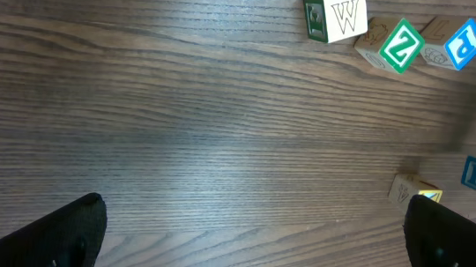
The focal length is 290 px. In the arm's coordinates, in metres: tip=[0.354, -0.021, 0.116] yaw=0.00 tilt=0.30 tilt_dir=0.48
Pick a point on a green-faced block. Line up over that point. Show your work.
Green-faced block: pixel (390, 45)
Going straight down, the gripper lands at: (204, 103)
Offset right in the picture ~ 0.129 m
Offset up in the picture ~ 0.042 m
Picture right, in the arm's axes = (cos(yaw), sin(yaw)) = (cos(0.00), sin(0.00)) = (1.000, 0.000)
Picture up, in the arm's axes = (-sin(yaw), cos(yaw)) = (0.000, 1.000)
Move = offset right * picture right + offset up * picture up = 0.129 * (1.000, 0.000) + 0.042 * (0.000, 1.000) = (0.129, 0.042) m
Target = tip + move = (0.354, -0.021) + (0.129, 0.042) = (0.483, 0.021) m
Length of the move = sqrt(0.129**2 + 0.042**2) = 0.136 m
Lined up to begin with (within 0.02 m)? 0.136 >= 0.02, so no
